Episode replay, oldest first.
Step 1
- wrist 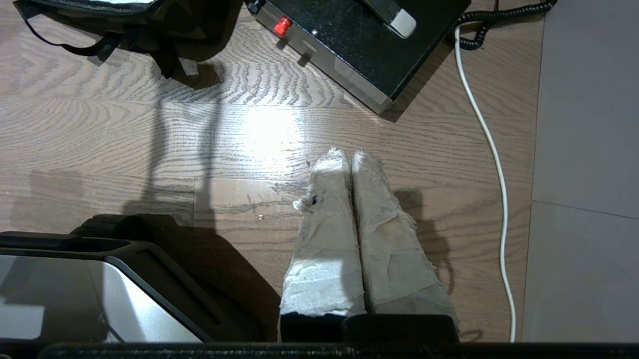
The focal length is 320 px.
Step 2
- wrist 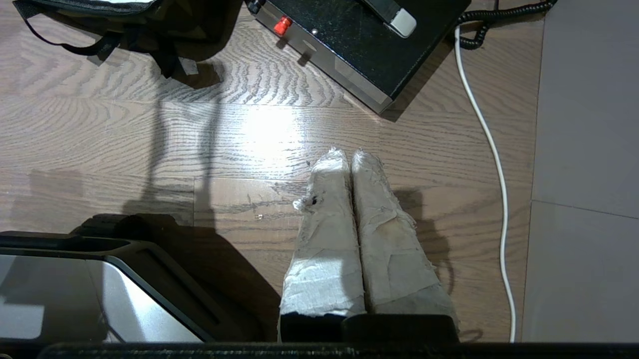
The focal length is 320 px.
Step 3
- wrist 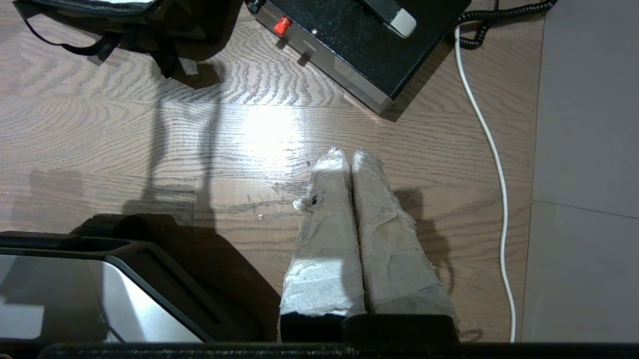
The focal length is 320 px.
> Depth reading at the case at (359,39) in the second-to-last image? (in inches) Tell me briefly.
Roughly 16.4 inches.
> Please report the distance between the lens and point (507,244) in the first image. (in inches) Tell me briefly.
Roughly 22.9 inches.
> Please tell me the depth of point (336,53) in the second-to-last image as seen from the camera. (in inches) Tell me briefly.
Maybe 16.6 inches.
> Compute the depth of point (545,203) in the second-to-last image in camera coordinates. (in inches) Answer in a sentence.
The depth is 21.3 inches.
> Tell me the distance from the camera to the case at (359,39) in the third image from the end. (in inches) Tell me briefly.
16.4 inches, roughly.
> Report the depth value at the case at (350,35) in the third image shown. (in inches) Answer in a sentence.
That's 16.4 inches.
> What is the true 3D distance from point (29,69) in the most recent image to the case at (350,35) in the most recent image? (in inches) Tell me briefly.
Just about 22.9 inches.
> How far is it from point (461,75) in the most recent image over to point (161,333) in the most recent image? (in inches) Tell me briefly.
Straight line: 23.3 inches.
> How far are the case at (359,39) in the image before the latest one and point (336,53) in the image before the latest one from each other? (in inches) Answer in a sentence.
I get 1.4 inches.
